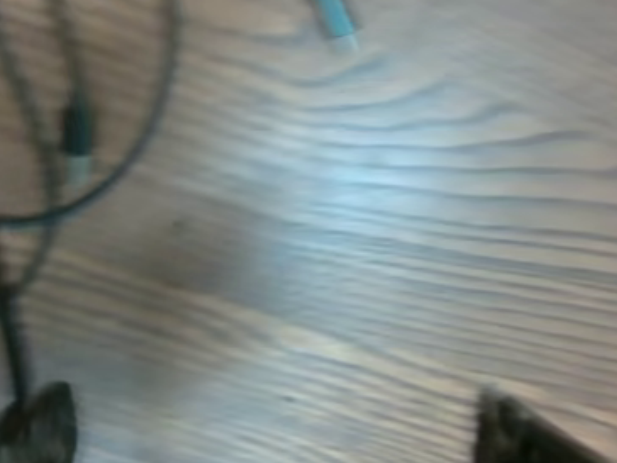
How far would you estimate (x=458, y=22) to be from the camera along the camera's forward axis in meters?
0.239

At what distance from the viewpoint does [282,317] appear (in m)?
0.240

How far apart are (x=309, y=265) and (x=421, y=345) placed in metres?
0.064

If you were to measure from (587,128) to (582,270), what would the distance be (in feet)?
0.217

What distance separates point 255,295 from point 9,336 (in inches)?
4.01

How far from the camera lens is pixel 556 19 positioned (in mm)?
247

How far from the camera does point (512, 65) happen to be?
0.246 m

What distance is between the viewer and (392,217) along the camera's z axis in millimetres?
244

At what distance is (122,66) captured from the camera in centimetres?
21.5

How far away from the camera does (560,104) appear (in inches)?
9.93

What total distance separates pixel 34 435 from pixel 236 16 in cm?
18.6

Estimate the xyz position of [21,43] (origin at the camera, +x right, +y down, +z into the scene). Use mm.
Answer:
(-112, -73, 207)

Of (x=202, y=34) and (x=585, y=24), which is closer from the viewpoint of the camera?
(x=202, y=34)

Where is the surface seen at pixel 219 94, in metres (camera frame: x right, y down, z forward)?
(-0.037, -0.056, 0.224)

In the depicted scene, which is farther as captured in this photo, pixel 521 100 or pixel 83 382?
pixel 521 100

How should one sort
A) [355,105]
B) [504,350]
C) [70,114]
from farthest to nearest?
[504,350], [355,105], [70,114]

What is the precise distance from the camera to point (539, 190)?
0.839ft

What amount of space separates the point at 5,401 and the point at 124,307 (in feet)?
0.203

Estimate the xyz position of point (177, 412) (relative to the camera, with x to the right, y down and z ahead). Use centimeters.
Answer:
(-5.7, 7.8, 23.7)

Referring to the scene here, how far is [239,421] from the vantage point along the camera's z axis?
243 millimetres

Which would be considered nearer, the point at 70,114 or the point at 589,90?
the point at 70,114

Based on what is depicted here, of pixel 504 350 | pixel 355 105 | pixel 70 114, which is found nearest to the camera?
pixel 70 114

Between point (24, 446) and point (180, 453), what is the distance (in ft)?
0.587
